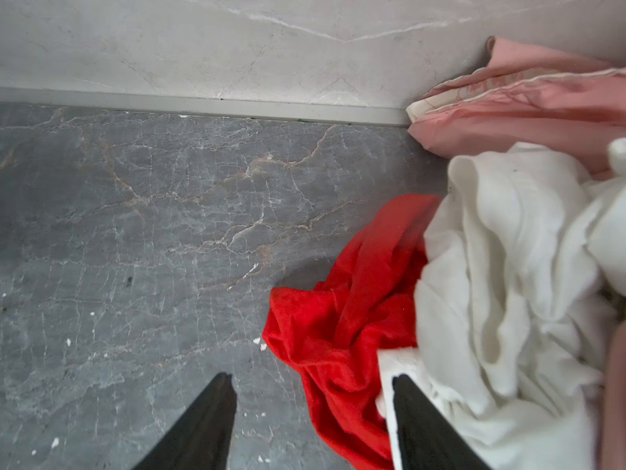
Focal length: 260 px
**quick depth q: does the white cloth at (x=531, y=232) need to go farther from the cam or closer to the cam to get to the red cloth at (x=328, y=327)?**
farther

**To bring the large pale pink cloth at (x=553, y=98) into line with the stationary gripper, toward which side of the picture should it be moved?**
left

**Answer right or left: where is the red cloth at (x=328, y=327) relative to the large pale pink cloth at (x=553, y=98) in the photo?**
left

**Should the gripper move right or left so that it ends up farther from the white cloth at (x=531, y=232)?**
left

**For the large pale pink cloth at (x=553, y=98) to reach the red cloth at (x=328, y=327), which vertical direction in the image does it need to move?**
down

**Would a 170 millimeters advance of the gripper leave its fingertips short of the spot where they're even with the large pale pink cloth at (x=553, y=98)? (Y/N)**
N

